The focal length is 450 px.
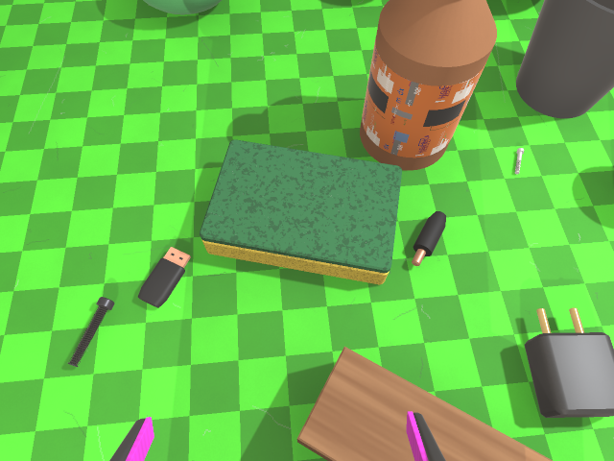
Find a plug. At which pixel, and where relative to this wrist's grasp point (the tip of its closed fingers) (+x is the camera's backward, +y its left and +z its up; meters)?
(164, 278), offset (-0.138, 0.078, 0.029)

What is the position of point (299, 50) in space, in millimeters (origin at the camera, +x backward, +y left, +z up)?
(-373, 6, 148)

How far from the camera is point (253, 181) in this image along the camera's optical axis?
282 mm

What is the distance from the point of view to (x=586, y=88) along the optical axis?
309mm

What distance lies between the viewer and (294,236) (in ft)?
0.870

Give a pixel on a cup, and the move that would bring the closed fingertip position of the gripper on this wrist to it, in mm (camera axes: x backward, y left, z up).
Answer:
(569, 58), offset (-161, -179, 169)

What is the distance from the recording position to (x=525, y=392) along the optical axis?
251 millimetres

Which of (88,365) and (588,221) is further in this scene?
(588,221)

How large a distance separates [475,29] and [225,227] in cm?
17.2

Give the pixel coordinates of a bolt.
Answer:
(91, 328)

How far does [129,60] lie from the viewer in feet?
1.199

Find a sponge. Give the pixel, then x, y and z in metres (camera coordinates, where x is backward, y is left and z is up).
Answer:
(304, 211), at (-0.273, 0.001, 0.011)

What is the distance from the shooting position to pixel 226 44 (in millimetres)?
375

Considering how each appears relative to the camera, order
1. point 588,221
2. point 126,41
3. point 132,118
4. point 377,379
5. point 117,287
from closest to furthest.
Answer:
point 377,379 → point 117,287 → point 588,221 → point 132,118 → point 126,41

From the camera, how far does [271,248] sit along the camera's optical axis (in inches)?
10.30

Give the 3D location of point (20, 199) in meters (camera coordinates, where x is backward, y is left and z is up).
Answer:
(-0.304, 0.193, 0.021)

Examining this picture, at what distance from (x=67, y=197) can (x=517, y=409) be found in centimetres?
30.7

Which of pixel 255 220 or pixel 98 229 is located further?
pixel 98 229

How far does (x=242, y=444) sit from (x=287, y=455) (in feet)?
0.080

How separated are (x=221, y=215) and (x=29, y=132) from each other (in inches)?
6.88

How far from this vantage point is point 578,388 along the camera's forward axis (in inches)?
9.04

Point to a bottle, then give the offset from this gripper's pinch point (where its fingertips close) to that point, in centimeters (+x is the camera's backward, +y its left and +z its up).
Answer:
[423, 77], offset (-11.0, -7.1, 14.0)
